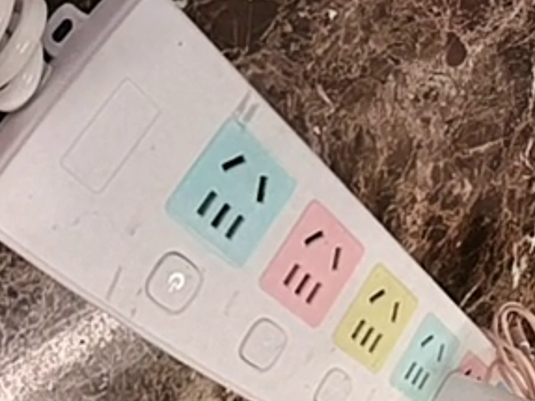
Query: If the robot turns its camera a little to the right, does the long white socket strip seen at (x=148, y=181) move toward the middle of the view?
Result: no
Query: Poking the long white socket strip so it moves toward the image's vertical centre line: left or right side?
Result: left
